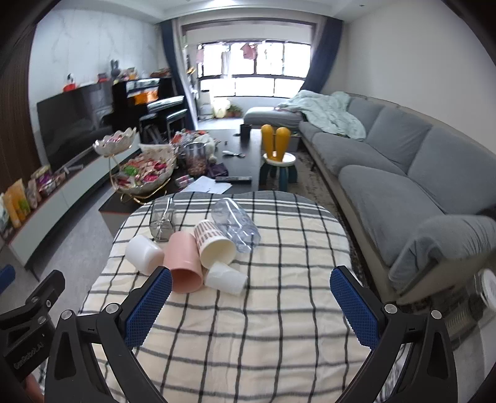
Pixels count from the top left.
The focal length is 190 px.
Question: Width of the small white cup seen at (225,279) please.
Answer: 0.044 m

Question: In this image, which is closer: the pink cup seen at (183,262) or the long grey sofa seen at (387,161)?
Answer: the pink cup

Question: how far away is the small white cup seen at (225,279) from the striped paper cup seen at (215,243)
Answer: 0.066 m

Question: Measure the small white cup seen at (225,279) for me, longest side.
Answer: 0.066 m

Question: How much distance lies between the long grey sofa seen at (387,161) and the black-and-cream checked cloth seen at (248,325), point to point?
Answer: 1.501 m

